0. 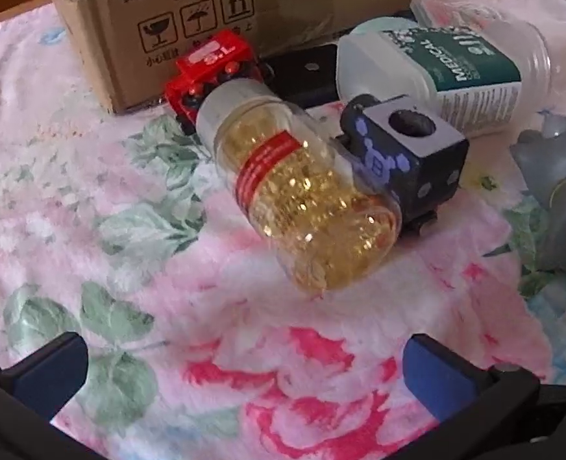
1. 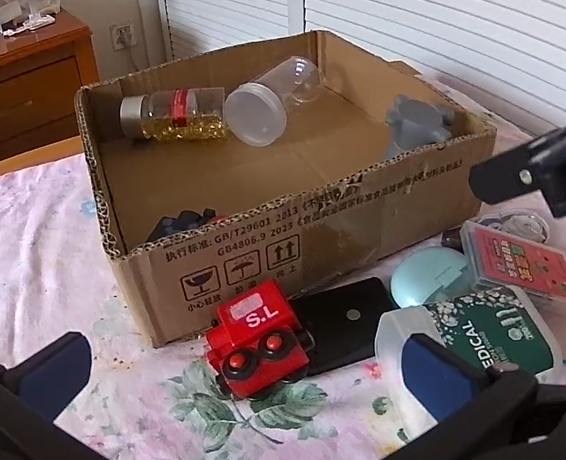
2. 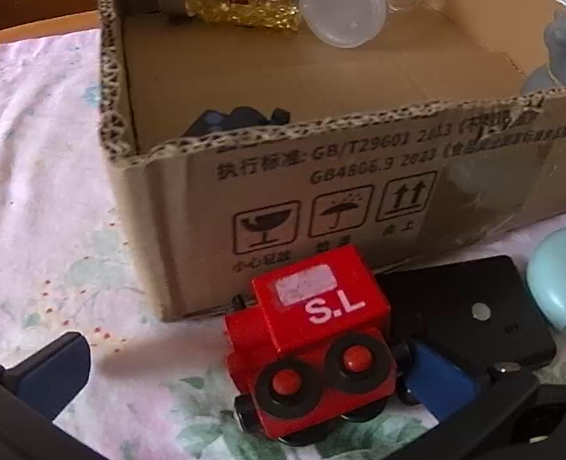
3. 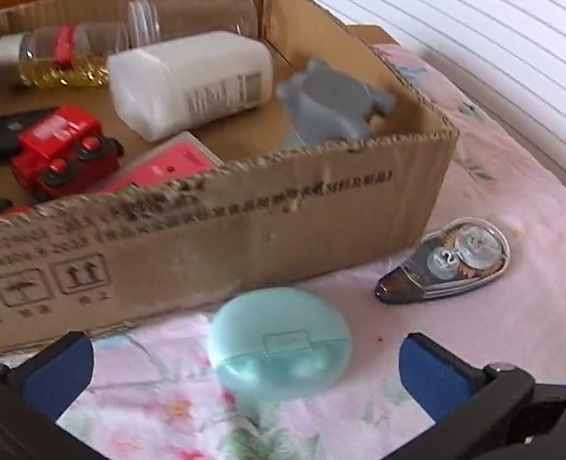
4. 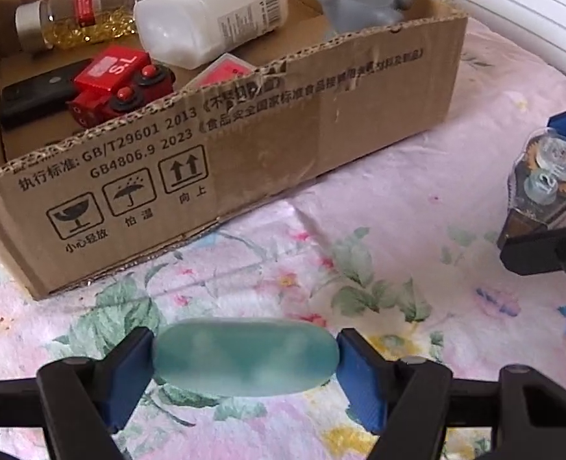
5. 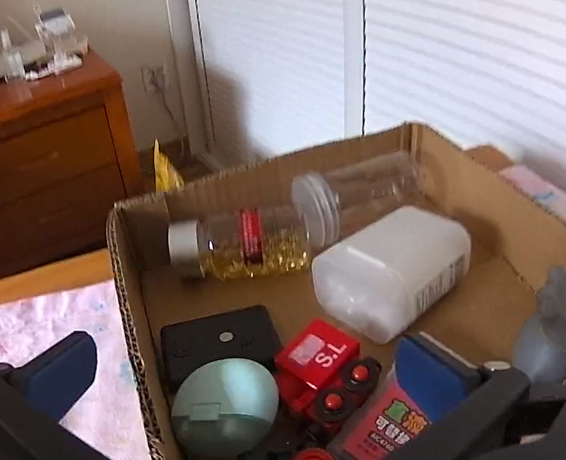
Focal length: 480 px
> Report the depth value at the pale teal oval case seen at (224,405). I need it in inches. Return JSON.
{"answer_in": 8.4}
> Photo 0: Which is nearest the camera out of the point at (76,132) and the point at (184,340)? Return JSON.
{"answer": "point at (184,340)"}
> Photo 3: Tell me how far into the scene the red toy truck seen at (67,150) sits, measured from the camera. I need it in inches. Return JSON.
{"answer_in": 8.6}
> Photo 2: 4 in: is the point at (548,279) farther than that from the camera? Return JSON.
{"answer": true}
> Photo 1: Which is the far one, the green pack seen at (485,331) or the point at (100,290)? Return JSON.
{"answer": "point at (100,290)"}
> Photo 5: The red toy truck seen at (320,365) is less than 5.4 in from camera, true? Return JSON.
{"answer": false}
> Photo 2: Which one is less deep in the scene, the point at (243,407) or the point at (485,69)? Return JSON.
{"answer": "point at (243,407)"}
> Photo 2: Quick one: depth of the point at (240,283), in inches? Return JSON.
{"answer_in": 6.2}
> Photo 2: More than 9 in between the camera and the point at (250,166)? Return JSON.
{"answer": false}
